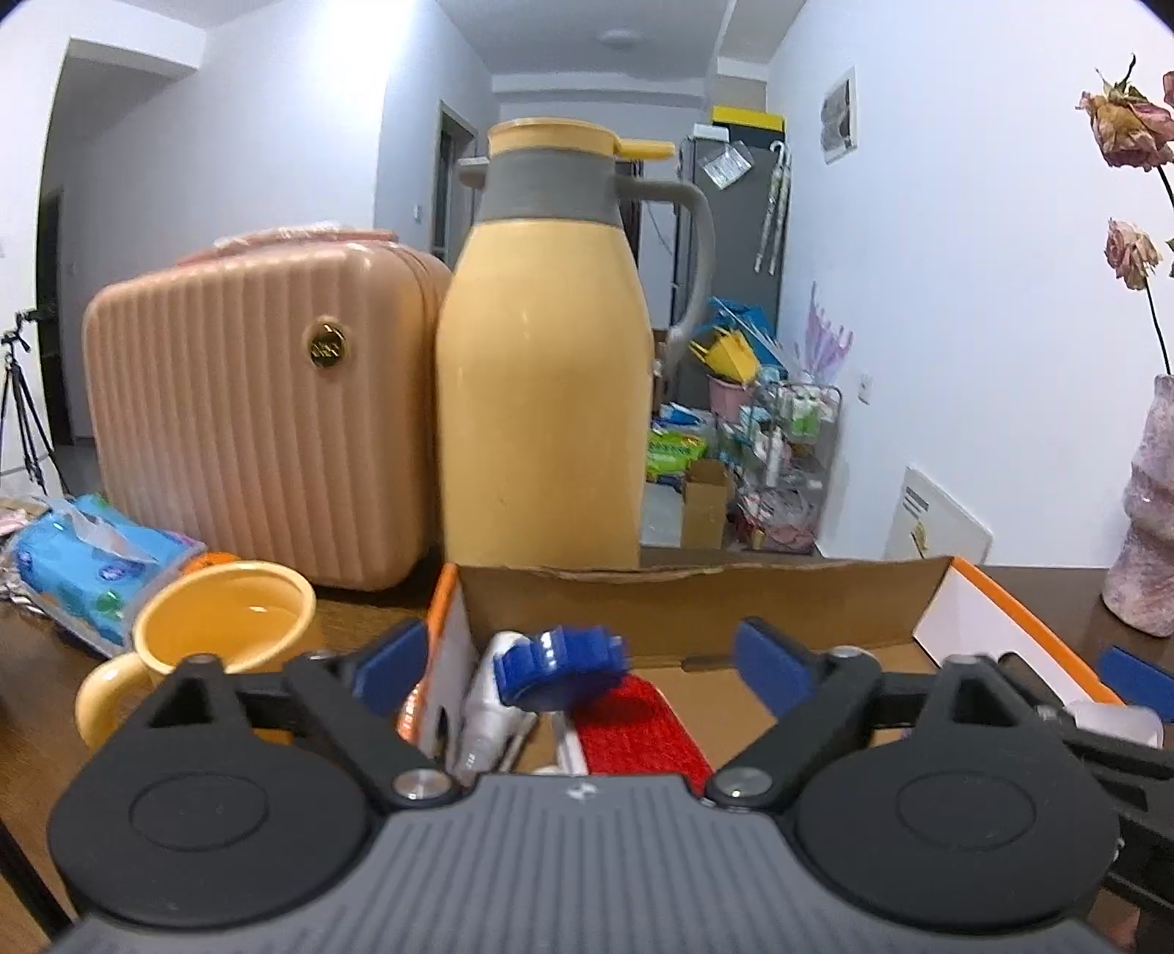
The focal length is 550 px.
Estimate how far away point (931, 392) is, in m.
1.187
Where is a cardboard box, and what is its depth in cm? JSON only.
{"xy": [923, 610], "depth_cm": 32.6}
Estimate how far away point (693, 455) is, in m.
2.536
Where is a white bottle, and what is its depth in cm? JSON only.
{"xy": [491, 723], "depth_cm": 23.6}
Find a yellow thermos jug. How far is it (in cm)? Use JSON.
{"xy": [544, 336], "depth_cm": 29.1}
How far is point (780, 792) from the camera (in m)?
0.058
